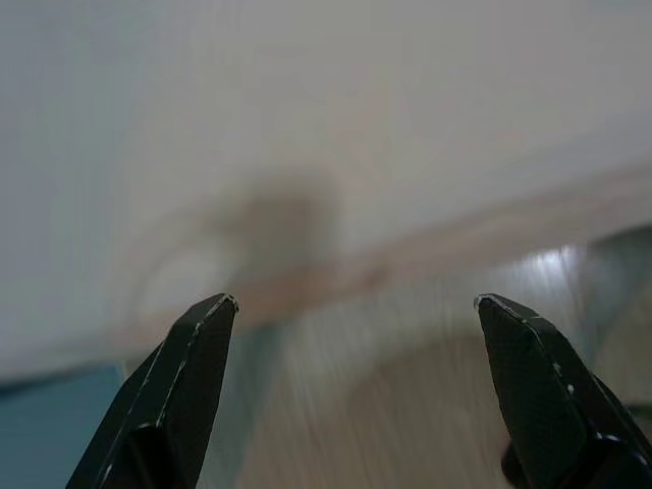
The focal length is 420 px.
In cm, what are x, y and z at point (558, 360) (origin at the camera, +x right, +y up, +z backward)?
(4.3, -2.2, -7.8)

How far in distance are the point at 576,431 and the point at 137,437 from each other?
2.80 inches

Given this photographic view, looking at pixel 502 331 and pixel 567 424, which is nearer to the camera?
pixel 567 424

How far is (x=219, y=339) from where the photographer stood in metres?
0.10

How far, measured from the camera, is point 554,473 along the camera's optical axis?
77 millimetres

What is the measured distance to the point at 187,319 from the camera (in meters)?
0.09

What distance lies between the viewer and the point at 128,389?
0.07m

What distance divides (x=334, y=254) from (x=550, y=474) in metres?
0.20

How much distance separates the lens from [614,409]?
6.9cm

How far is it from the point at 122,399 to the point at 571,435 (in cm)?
7.6

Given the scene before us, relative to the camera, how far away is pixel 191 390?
3.10 inches

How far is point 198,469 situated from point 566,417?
6.9 centimetres

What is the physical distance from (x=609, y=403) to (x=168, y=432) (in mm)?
74

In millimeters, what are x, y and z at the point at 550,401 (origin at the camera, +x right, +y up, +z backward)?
(41, -29, -76)

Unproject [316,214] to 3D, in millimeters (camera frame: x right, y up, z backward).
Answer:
(-8, 18, -256)

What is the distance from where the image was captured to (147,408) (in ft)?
0.22

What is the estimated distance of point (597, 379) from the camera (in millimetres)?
76

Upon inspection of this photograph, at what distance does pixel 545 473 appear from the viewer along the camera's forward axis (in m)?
0.08
